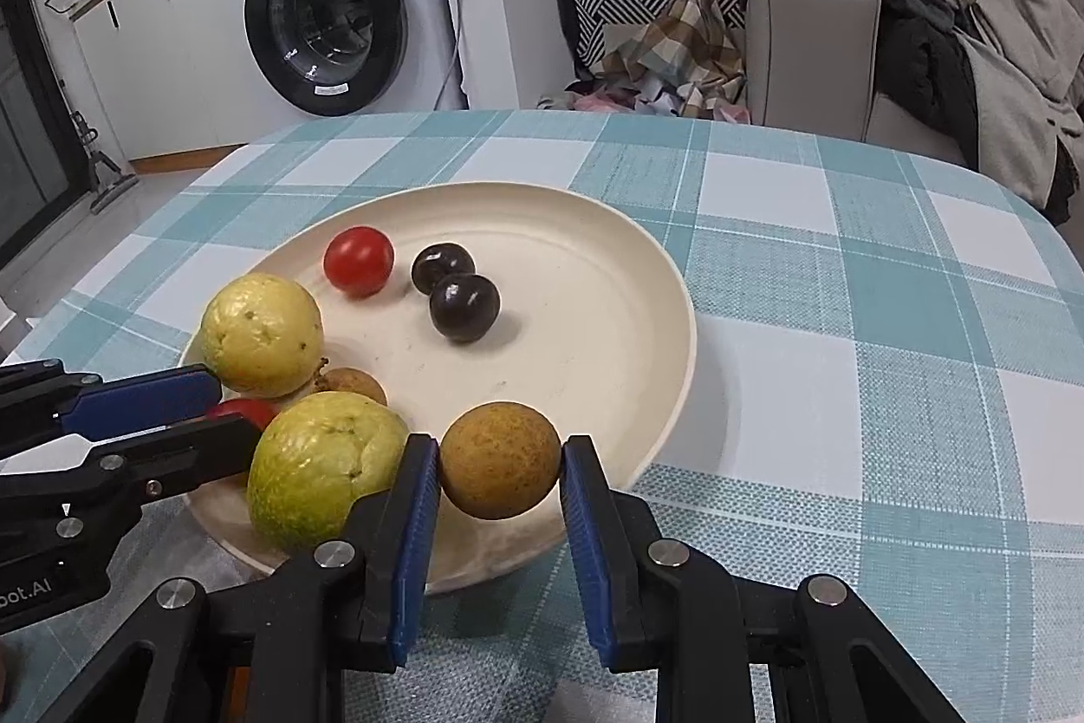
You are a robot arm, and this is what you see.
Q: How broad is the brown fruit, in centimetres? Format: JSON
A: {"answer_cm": 2.6}
